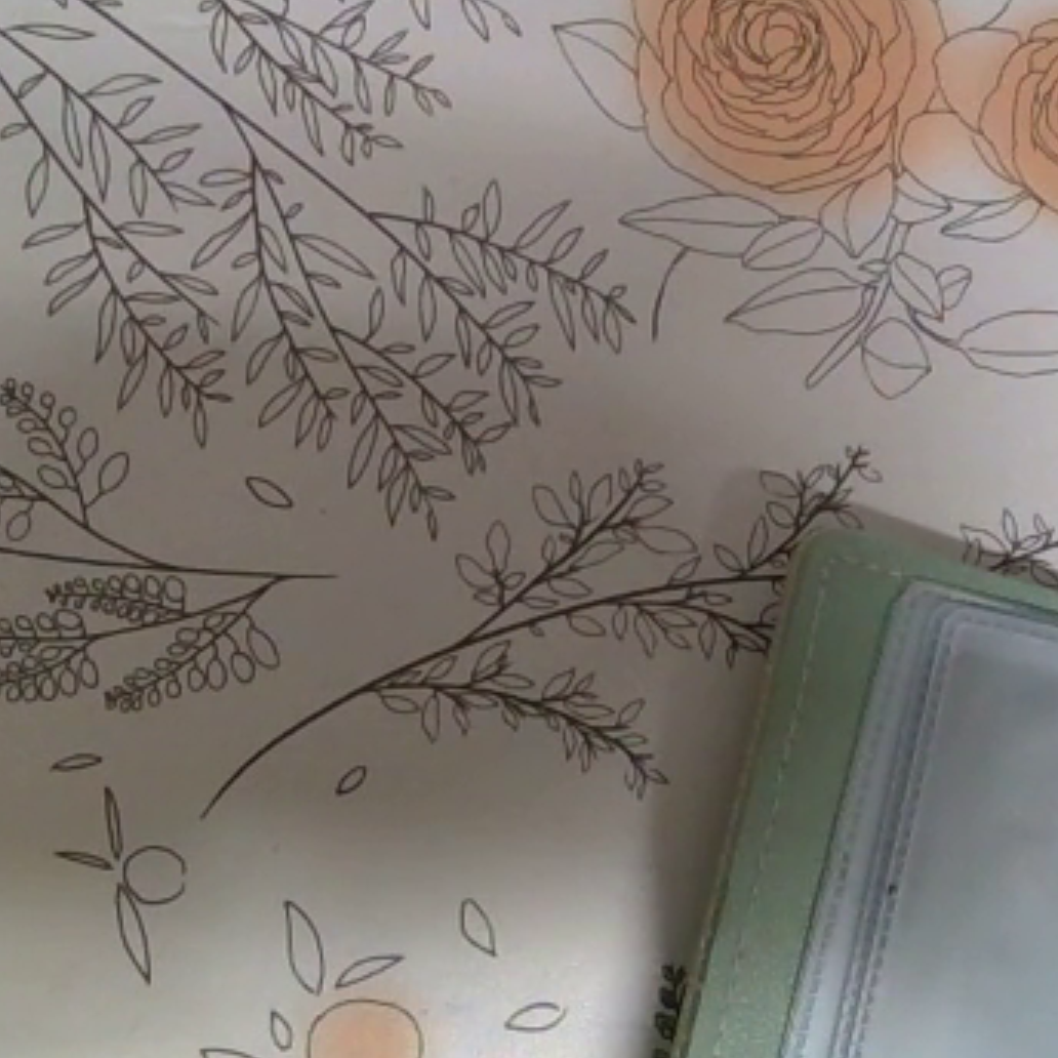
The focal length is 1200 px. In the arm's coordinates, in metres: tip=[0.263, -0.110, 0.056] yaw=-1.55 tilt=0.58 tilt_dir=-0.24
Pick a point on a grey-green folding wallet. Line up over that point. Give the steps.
Grey-green folding wallet: pixel (991, 758)
Going straight down, the gripper lands at: (473, 846)
Gap right in the picture ≈ 0.062 m
Gap up in the picture ≈ 0.008 m
Picture right, in the arm's axes = (cos(yaw), sin(yaw)) = (cos(-1.55), sin(-1.55)) = (0.021, -1.000)
Picture up, in the arm's axes = (-sin(yaw), cos(yaw)) = (1.000, 0.021)
Move = gap right × picture right + gap up × picture up = 0.062 × (0.021, -1.000) + 0.008 × (1.000, 0.021) = (0.009, -0.062) m
Goal = tip + move = (0.263, -0.110) + (0.009, -0.062) = (0.272, -0.172) m
Distance to move = √(0.009² + (-0.062)²) = 0.063 m
Lined up before moving (within 0.02 m)? 0.063 ≥ 0.02, so no
